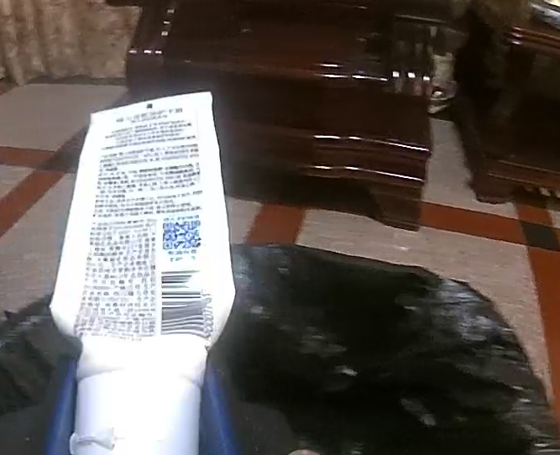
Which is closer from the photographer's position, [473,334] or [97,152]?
[97,152]

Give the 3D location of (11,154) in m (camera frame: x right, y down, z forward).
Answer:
(-0.889, -0.255, 1.552)

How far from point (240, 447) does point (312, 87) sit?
3.729ft

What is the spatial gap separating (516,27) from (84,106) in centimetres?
156.5

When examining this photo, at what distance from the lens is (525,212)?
1375 millimetres

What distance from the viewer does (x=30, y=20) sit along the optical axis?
2.003 m

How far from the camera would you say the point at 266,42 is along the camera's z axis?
4.472ft

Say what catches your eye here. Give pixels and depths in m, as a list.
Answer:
- white squeeze tube (143, 235): 0.136 m
- black trash bag (391, 336): 0.291 m

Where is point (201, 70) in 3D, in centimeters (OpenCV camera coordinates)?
(-17.4, -37.5, 118.5)

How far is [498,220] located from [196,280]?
53.50 inches

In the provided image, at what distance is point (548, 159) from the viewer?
1.374m

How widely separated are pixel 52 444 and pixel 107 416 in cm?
2.0

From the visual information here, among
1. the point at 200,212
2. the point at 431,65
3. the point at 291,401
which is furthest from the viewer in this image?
the point at 431,65

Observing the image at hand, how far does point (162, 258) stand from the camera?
0.431 feet

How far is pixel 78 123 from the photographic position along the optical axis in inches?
68.26

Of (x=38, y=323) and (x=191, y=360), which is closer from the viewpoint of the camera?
(x=191, y=360)

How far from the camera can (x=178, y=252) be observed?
13.3 cm

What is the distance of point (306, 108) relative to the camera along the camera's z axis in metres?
1.187
